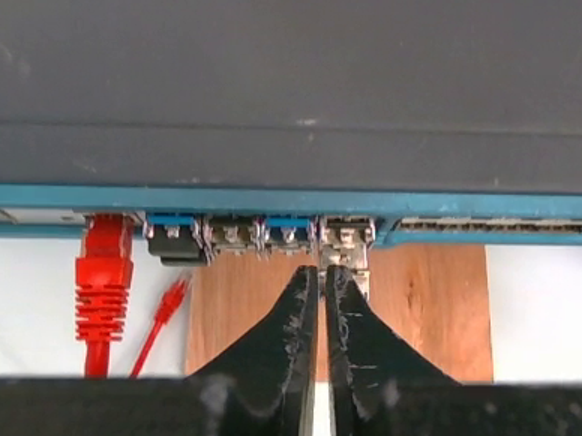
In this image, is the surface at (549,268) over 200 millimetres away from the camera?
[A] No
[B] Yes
[B]

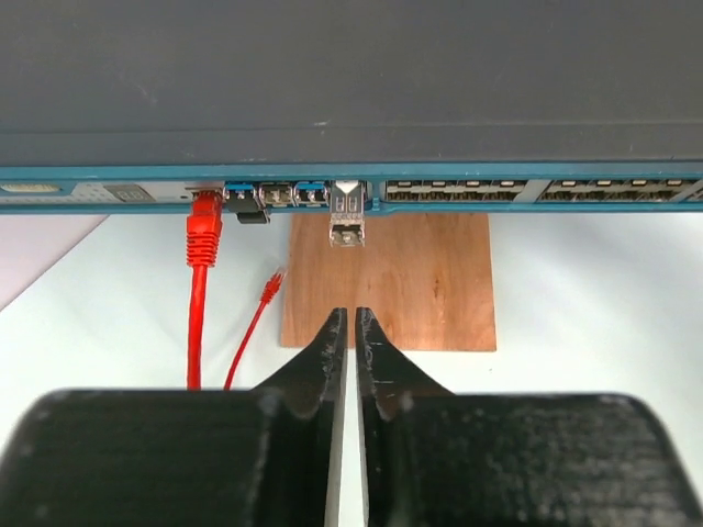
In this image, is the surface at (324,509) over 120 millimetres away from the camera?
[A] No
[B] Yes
[A]

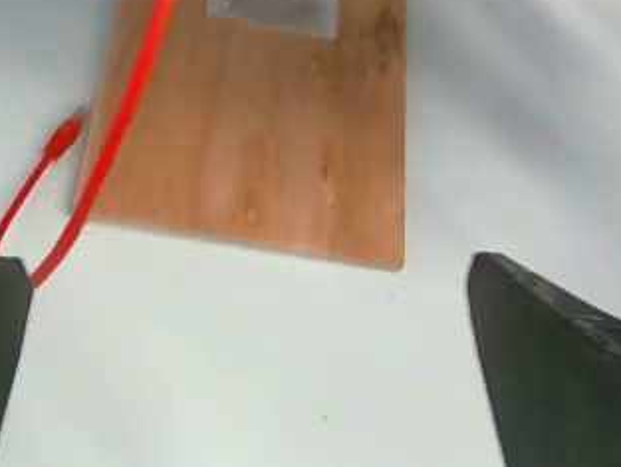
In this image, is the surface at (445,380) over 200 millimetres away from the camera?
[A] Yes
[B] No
[A]

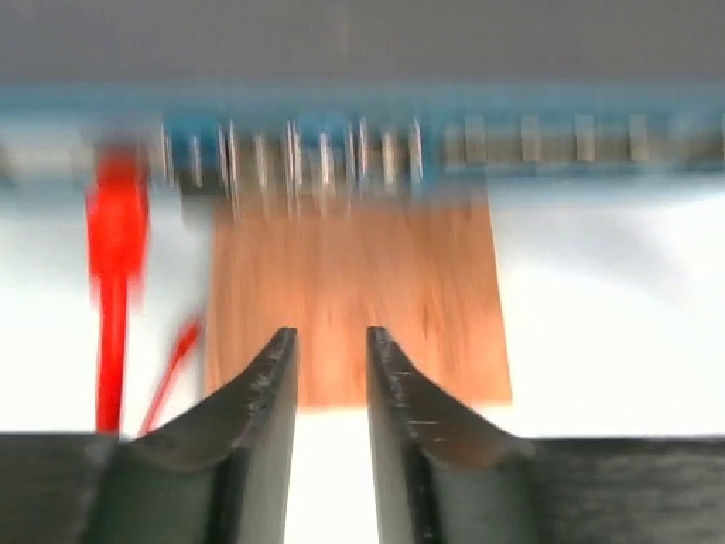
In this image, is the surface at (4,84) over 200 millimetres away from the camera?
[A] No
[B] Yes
[A]

